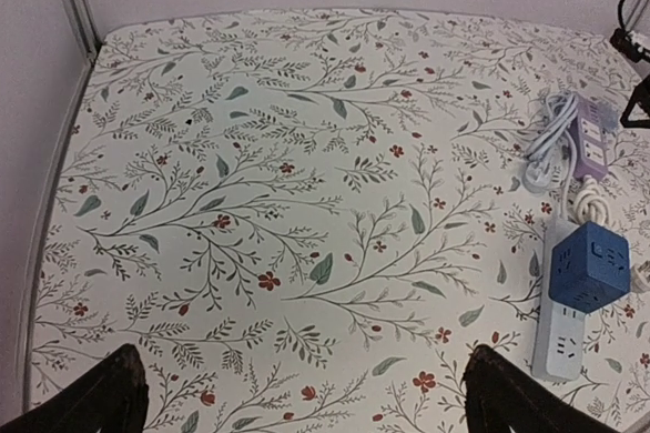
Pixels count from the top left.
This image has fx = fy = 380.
Question: Which way should I slide the picture under the crop box to centre the white power strip seen at (x=562, y=323), right or left?
Answer: left

Question: If someone looks at this photo as it is, which side, left or right, should they search for the blue plug block seen at (x=591, y=261)?
Answer: right

